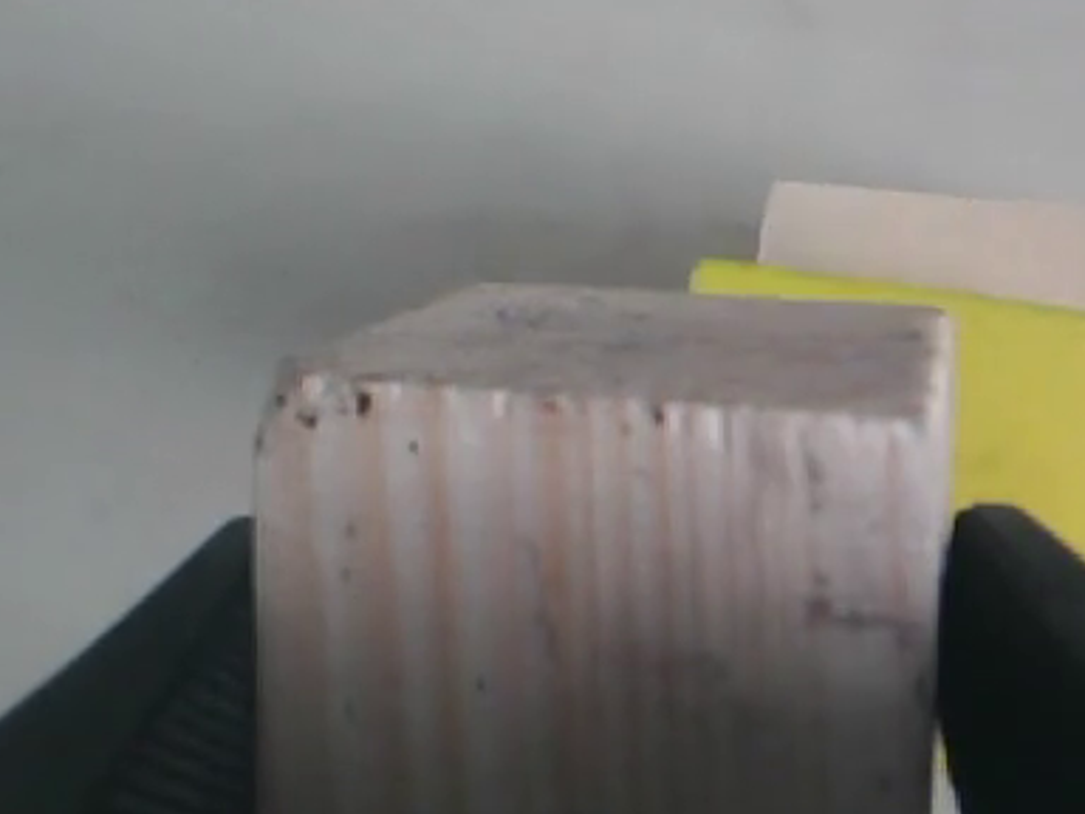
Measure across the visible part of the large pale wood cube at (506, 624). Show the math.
True span: about 4.8 cm
Endpoints: (261, 624), (933, 624)
Span in pixels = 933 - 261 = 672 px
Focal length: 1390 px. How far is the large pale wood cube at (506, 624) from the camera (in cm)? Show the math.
Distance from the camera = focal length * true span / span in pixels = 1390 * 4.8 / 672 = 9.9 cm
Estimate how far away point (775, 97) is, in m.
0.344
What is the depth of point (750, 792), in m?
0.099
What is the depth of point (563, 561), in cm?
10.0
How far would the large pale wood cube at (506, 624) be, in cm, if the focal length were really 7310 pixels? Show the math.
Distance from the camera = focal length * true span / span in pixels = 7310 * 4.8 / 672 = 52.2 cm
